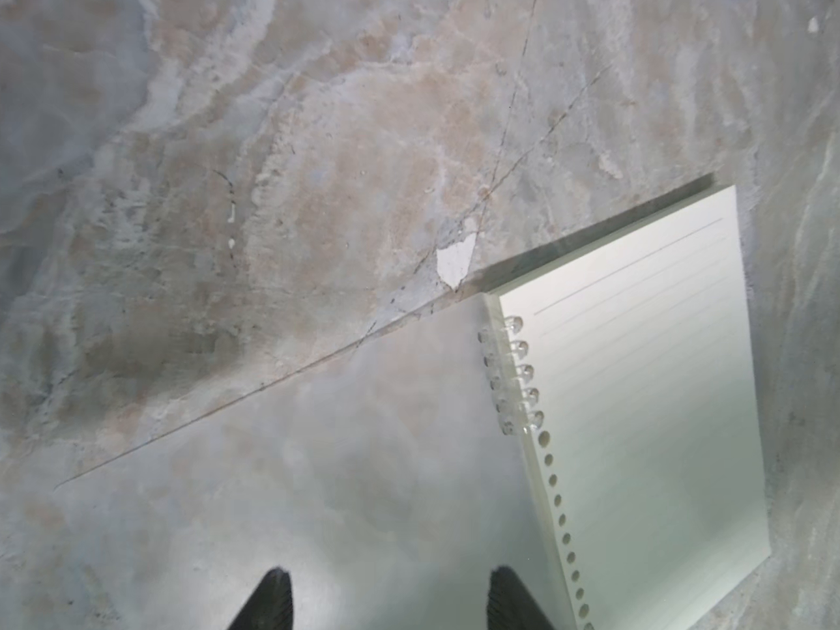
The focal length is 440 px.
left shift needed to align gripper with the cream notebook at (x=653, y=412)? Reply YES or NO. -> NO
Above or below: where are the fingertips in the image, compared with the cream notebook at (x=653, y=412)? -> below
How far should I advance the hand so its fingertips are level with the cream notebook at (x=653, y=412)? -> 4.3 inches
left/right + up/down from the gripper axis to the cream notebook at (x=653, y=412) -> 5.0 inches right, 1.6 inches down
